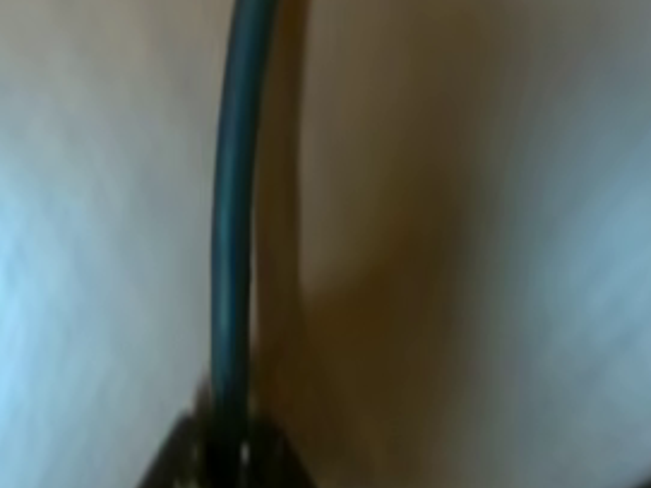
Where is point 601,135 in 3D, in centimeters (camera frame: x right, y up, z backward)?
(3.0, 1.2, -8.7)

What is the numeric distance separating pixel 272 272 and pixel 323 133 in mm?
17

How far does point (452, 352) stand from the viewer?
0.310ft

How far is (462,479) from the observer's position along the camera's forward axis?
10.0 centimetres

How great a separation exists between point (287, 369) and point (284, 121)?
0.098ft

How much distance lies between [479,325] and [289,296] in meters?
0.022

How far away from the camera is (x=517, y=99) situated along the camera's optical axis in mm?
85

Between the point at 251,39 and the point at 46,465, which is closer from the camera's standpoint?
the point at 251,39

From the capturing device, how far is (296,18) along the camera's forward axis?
8.1 centimetres

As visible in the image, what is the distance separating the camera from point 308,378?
0.095 meters

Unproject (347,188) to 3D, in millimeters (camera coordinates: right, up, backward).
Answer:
(2, 6, -88)

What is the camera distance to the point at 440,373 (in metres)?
0.095

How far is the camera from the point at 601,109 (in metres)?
0.086

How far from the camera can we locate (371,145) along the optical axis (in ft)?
0.282

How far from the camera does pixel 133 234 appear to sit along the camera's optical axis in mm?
89

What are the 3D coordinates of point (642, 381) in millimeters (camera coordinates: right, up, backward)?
(37, -16, -98)

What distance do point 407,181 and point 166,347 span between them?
0.035 metres
